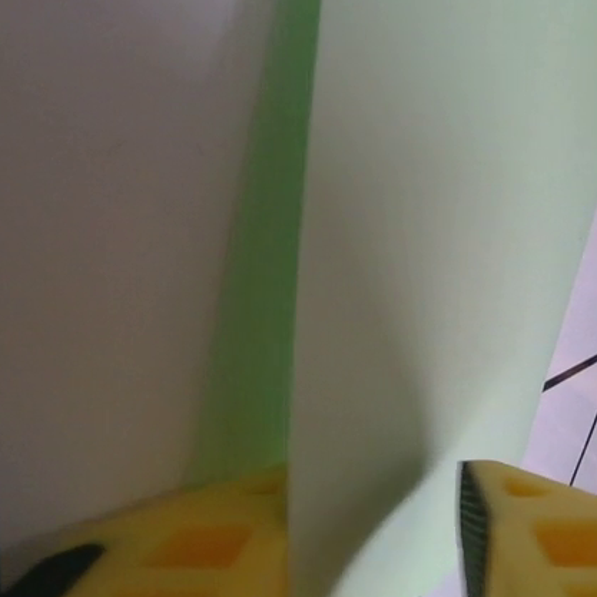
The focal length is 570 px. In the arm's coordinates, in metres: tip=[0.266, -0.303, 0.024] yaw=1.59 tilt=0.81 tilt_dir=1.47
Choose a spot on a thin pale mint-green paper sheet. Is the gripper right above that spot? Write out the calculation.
Thin pale mint-green paper sheet: at (478, 52)
Going straight down, the gripper lands at: (364, 461)
Offset right in the picture: about 0.033 m
Offset up in the picture: about 0.062 m
Picture right, in the arm's axes = (cos(yaw), sin(yaw)) = (cos(1.59), sin(1.59)) = (-0.019, 1.000)
Picture up, in the arm's axes = (-sin(yaw), cos(yaw)) = (-1.000, -0.019)
Move = offset right * picture right + offset up * picture up = 0.033 * (-0.019, 1.000) + 0.062 * (-1.000, -0.019) = (-0.063, 0.032) m
New position = tip + move = (0.266, -0.303) + (-0.063, 0.032) = (0.203, -0.271) m
Length of the move = sqrt((-0.063)^2 + 0.032^2) = 0.071 m
Lined up (within 0.02 m)? 0.071 >= 0.02, so no
